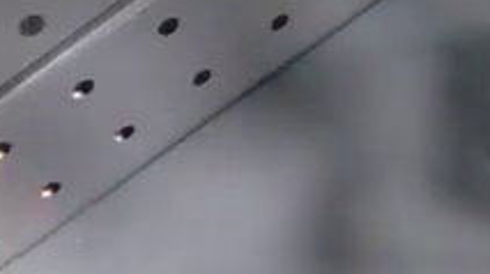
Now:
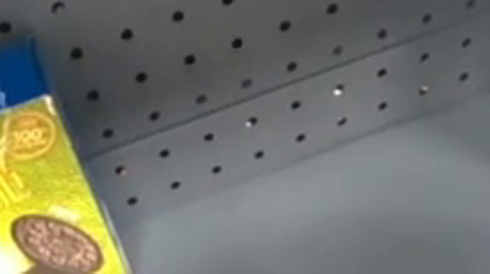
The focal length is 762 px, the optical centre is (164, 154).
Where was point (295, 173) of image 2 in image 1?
[63, 255]
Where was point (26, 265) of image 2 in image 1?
out of view
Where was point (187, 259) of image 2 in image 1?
out of view
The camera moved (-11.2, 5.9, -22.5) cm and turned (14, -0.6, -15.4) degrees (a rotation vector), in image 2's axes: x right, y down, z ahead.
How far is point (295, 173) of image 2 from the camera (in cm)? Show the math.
In image 1: (63, 255)
Lens distortion: small
Without the rotation = (63, 255) rotated by (-14, 0.6, 15.4) degrees = (15, 420)
Shift in x = 15 - 295 = -280 px
Pixels from centre = 15 - 164 = -149 px
Depth = (focal length · move right - pixels from centre · move ahead) / shift = (762 · (-11.2) - (-149) · (-22.5)) / (-280) = (-8534.4 - 3352.5) / (-280) = -11886.9 / (-280) = 42.5 cm
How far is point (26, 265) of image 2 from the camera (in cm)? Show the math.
In image 1: out of view, so can't triangulate
Depth ≈ 34.5 cm
